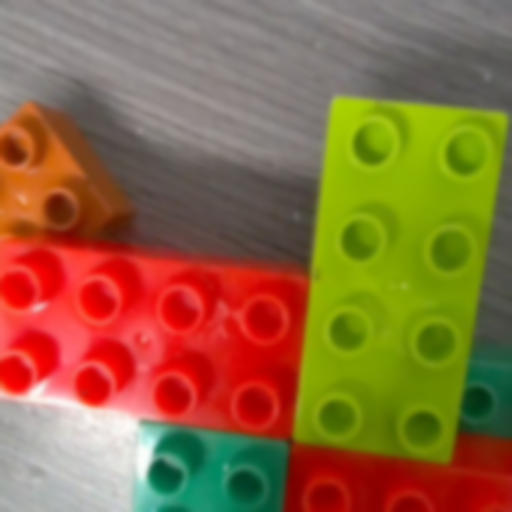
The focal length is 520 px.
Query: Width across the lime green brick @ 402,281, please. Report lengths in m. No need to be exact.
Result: 0.03
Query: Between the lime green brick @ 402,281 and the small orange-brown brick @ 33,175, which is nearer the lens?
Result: lime green brick
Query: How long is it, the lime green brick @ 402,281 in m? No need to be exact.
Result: 0.06
